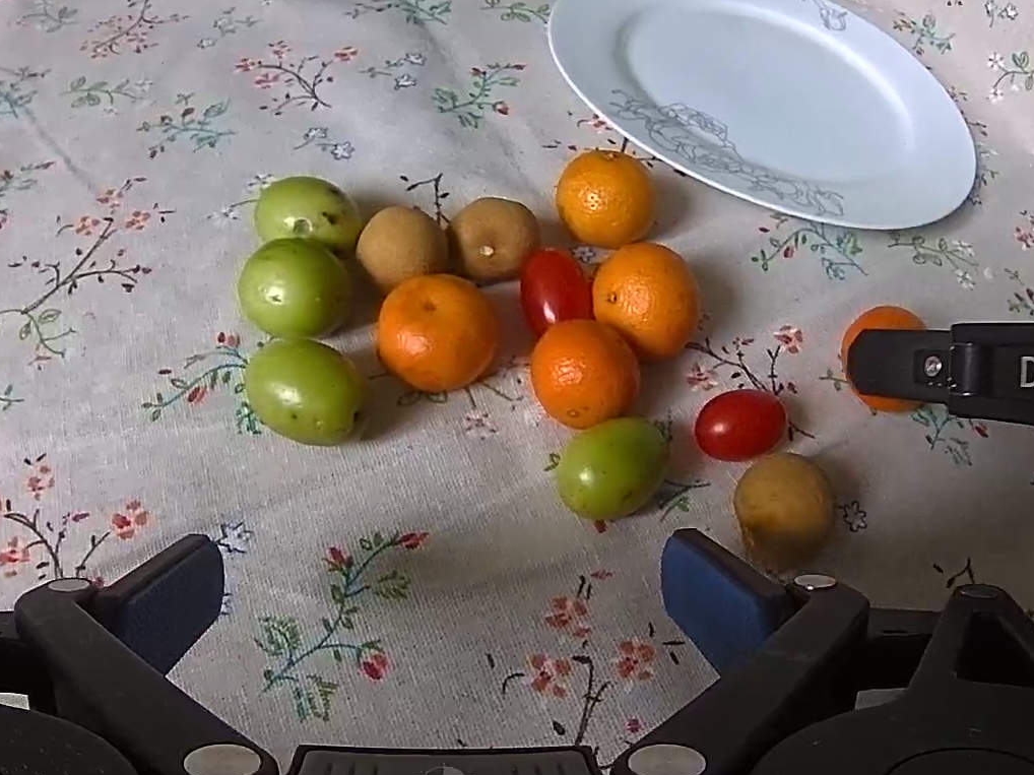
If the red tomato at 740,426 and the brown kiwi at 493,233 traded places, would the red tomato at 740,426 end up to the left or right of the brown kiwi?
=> left
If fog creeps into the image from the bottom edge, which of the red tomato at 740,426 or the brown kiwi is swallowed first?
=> the red tomato
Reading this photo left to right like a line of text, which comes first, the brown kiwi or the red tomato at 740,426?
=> the brown kiwi
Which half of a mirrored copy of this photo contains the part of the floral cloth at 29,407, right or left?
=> right
